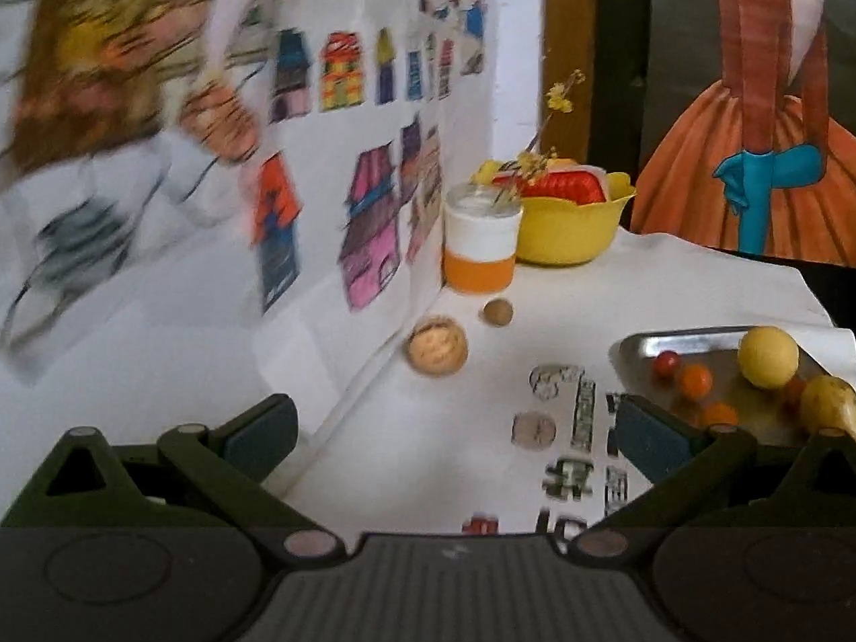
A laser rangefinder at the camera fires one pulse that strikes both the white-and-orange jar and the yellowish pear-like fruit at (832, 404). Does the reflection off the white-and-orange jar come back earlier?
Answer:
No.
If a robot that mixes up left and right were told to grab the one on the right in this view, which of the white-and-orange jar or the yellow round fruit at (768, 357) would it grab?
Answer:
The white-and-orange jar.
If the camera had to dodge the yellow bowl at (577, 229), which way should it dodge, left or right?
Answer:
Left.
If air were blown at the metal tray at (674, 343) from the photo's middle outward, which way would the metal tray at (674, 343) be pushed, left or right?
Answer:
Right.
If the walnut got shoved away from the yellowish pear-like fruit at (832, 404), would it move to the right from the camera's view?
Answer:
No.
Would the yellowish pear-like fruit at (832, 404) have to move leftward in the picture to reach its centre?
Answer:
Yes.
